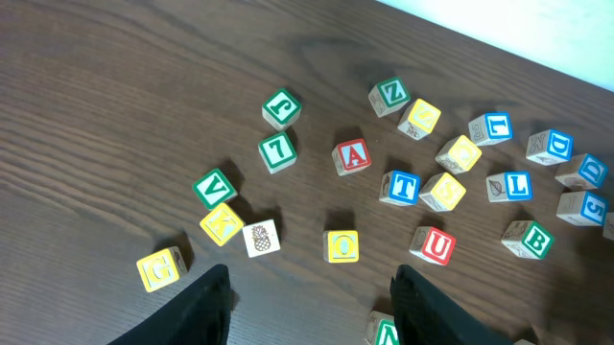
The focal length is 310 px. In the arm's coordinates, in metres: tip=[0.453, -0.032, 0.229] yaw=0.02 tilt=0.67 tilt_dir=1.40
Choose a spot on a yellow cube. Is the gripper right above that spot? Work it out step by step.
Yellow cube: pixel (223, 223)
Where the gripper would land: (275, 250)
Gap right in the picture ≈ -0.050 m
Gap up in the picture ≈ 0.024 m
Picture right, in the arm's axes = (cos(yaw), sin(yaw)) = (cos(0.02), sin(0.02)) = (1.000, 0.020)
Picture up, in the arm's axes = (-sin(yaw), cos(yaw)) = (-0.020, 1.000)
Move = gap right * picture right + gap up * picture up = -0.050 * (1.000, 0.020) + 0.024 * (-0.020, 1.000) = (-0.050, 0.023) m
Target = tip + move = (0.453, -0.032) + (-0.050, 0.023) = (0.403, -0.009) m
Distance to move = sqrt((-0.050)^2 + 0.023^2) = 0.055 m
Lined up (within 0.02 m)? 0.055 >= 0.02, so no
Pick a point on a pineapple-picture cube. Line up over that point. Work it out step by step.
Pineapple-picture cube: pixel (259, 233)
Where the gripper would land: (275, 250)
Gap right in the picture ≈ -0.016 m
Gap up in the picture ≈ 0.015 m
Picture right, in the arm's axes = (cos(yaw), sin(yaw)) = (cos(0.02), sin(0.02)) = (1.000, 0.020)
Picture up, in the arm's axes = (-sin(yaw), cos(yaw)) = (-0.020, 1.000)
Move = gap right * picture right + gap up * picture up = -0.016 * (1.000, 0.020) + 0.015 * (-0.020, 1.000) = (-0.016, 0.015) m
Target = tip + move = (0.453, -0.032) + (-0.016, 0.015) = (0.437, -0.017) m
Distance to move = sqrt((-0.016)^2 + 0.015^2) = 0.022 m
Already lined up (within 0.02 m)? 0.022 >= 0.02, so no
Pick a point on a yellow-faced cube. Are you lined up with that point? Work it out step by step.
Yellow-faced cube: pixel (459, 154)
Where the gripper would land: (275, 250)
Gap right in the picture ≈ 0.193 m
Gap up in the picture ≈ 0.100 m
Picture right, in the arm's axes = (cos(yaw), sin(yaw)) = (cos(0.02), sin(0.02)) = (1.000, 0.020)
Picture up, in the arm's axes = (-sin(yaw), cos(yaw)) = (-0.020, 1.000)
Move = gap right * picture right + gap up * picture up = 0.193 * (1.000, 0.020) + 0.100 * (-0.020, 1.000) = (0.191, 0.104) m
Target = tip + move = (0.453, -0.032) + (0.191, 0.104) = (0.644, 0.072) m
Distance to move = sqrt(0.191^2 + 0.104^2) = 0.217 m
Lined up (within 0.02 m)? 0.217 >= 0.02, so no
